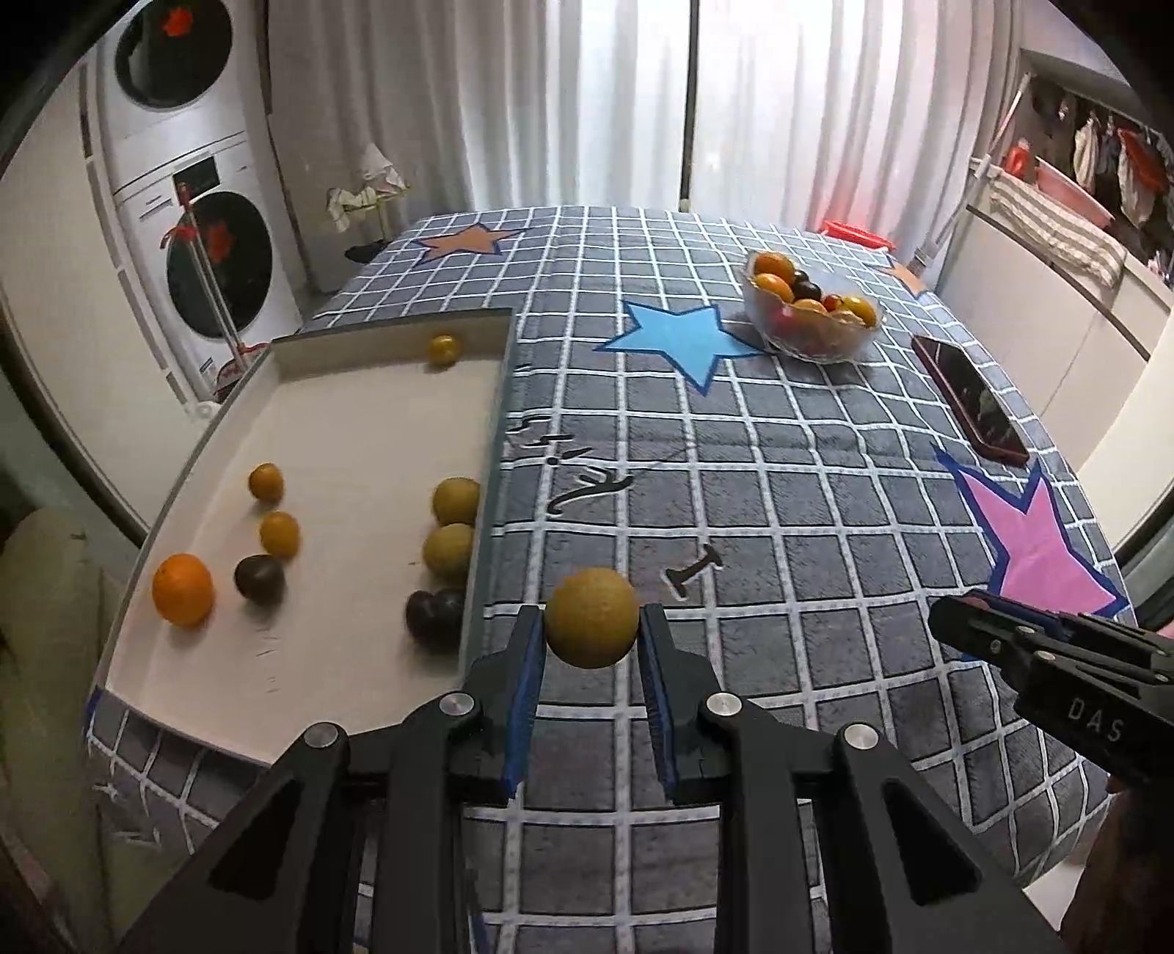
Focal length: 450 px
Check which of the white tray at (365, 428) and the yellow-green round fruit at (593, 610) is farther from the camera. The white tray
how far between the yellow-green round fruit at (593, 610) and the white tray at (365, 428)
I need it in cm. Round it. 22 centimetres
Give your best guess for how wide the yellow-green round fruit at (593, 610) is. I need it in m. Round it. 0.02 metres
